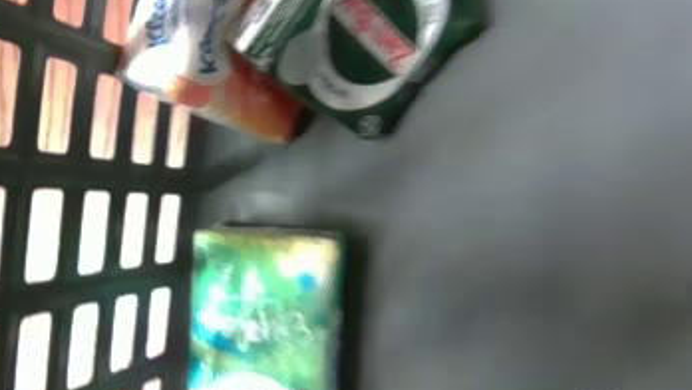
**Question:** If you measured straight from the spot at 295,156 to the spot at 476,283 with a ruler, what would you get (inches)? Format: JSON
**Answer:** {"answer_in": 3.2}

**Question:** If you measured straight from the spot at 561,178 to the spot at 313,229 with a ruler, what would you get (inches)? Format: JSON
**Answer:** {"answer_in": 3.5}

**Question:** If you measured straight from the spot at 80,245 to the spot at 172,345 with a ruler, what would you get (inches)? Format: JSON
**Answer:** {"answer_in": 3.0}

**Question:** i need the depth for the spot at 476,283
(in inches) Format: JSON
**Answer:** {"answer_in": 9.5}

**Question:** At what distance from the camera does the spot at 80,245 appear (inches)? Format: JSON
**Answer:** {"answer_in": 7.2}

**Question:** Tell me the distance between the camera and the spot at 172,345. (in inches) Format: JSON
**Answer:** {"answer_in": 9.6}

